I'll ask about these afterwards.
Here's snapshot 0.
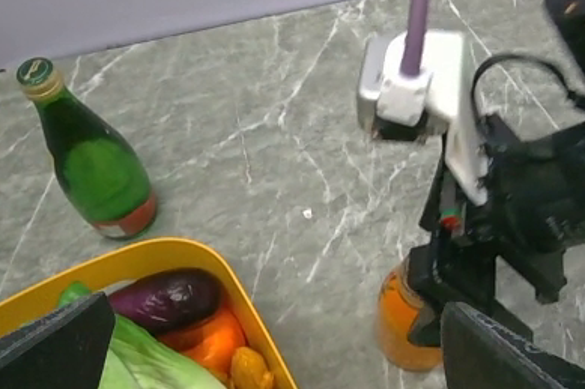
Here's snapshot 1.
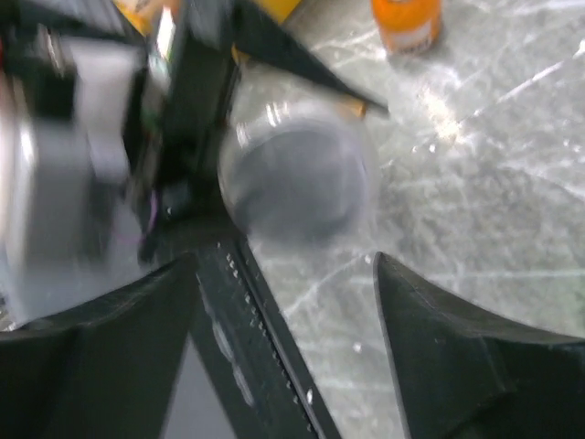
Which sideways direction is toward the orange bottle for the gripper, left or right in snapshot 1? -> right
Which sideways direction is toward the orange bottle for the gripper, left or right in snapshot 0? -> right
